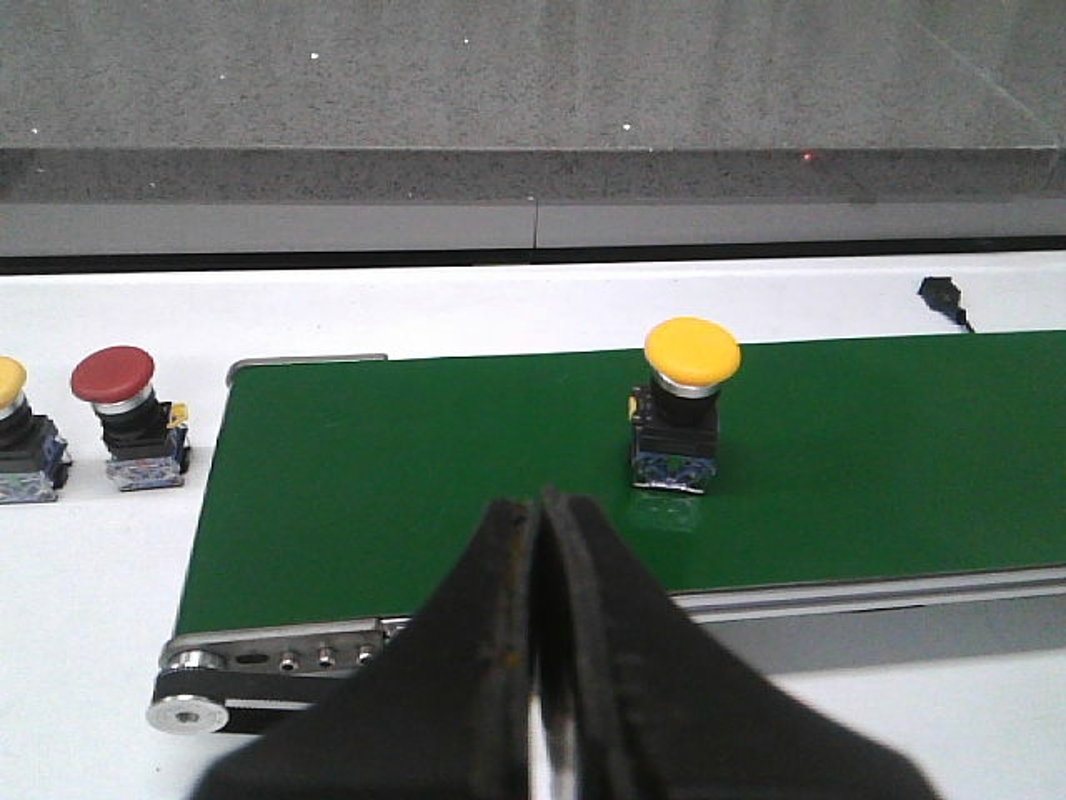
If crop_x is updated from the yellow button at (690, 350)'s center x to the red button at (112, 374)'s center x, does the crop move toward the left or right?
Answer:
left
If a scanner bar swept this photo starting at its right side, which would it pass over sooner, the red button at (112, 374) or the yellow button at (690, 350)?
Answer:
the yellow button
